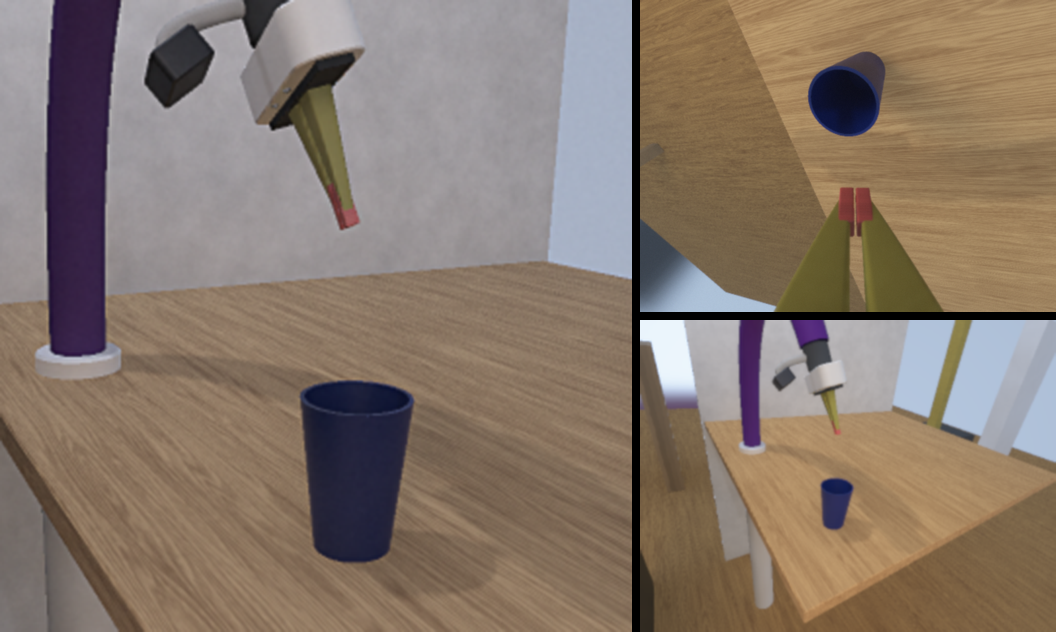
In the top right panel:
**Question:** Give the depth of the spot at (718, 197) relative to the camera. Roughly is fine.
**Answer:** 243 cm

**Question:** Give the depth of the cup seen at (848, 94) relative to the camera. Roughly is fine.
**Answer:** 28 cm

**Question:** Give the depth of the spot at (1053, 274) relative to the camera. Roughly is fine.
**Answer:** 41 cm

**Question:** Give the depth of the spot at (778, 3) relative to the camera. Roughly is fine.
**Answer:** 27 cm

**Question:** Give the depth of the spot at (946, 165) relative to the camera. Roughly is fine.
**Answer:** 34 cm

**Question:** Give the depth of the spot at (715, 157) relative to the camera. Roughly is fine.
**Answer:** 200 cm

